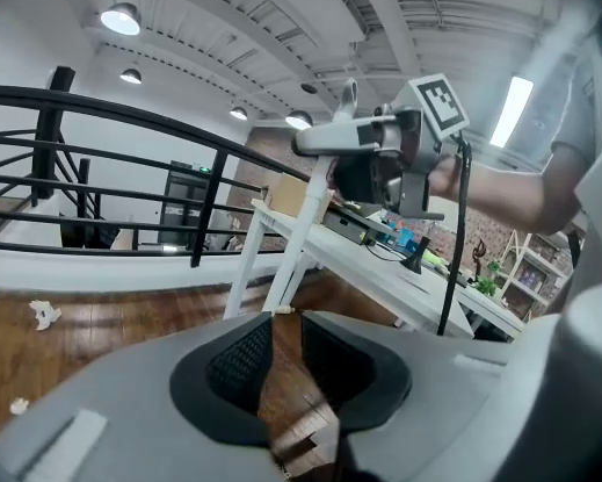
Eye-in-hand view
Relative to the camera, the spot at pixel column 183, row 296 sits at a depth of 97 centimetres.
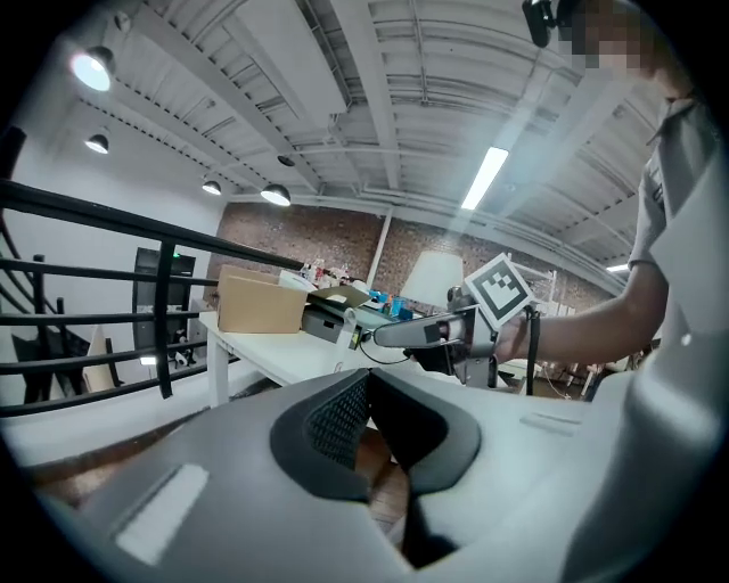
Relative to the camera, the spot at pixel column 429, row 203 sits at a depth of 287 centimetres.
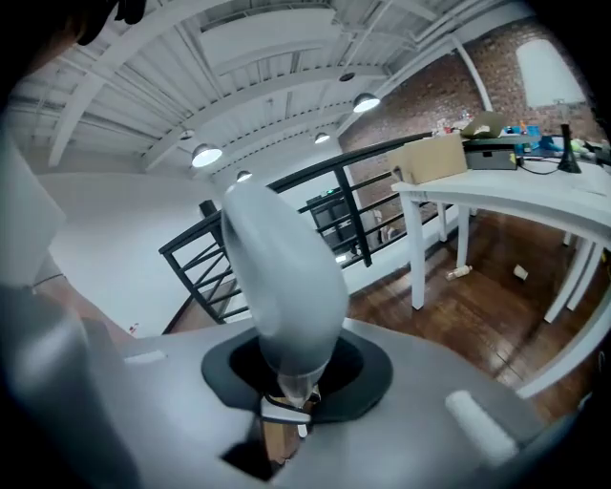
Relative to the camera, the spot at pixel column 396, row 203 sits at a depth of 422 centimetres.
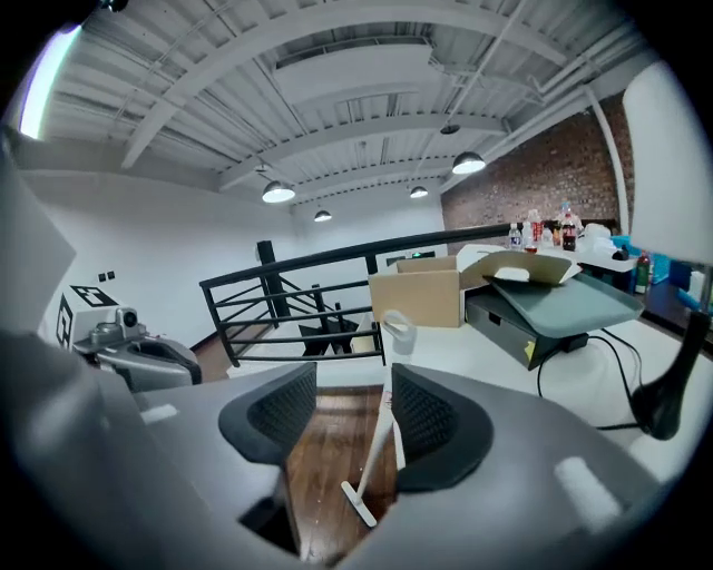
Relative to the camera, the spot at pixel column 409, row 284 sits at a depth of 39 centimetres.
